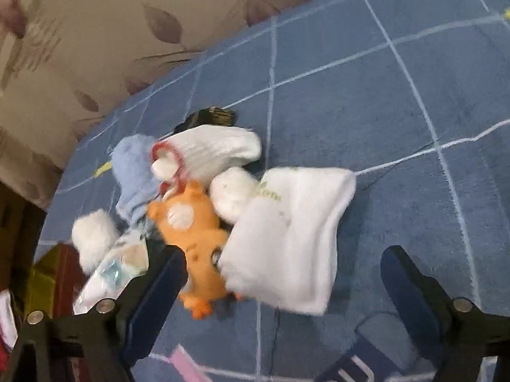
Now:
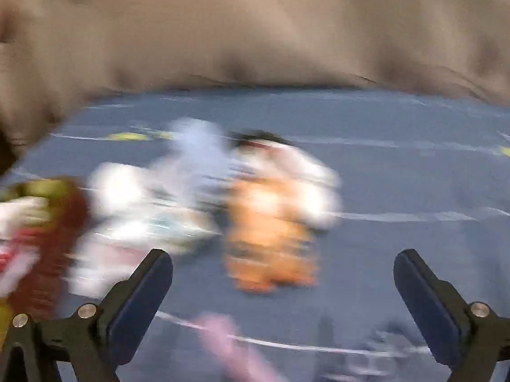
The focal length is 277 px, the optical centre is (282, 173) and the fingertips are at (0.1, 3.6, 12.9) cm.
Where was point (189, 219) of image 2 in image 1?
[131, 257]
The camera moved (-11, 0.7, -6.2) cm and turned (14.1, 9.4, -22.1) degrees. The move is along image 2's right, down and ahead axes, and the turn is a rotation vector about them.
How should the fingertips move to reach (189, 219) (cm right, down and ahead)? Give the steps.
Same point in image 1: (131, 257)
Lens distortion: too large to triangulate
Estimated depth ≈ 21.6 cm
Right of the camera ≈ -7.6 cm
Down from the camera ≈ 3.8 cm
Offset = (right, down, depth) - fingertips = (-7.6, 3.8, 21.6) - (0.1, 3.6, 12.9) = (-7.7, 0.2, 8.7) cm
Between the fingers? no
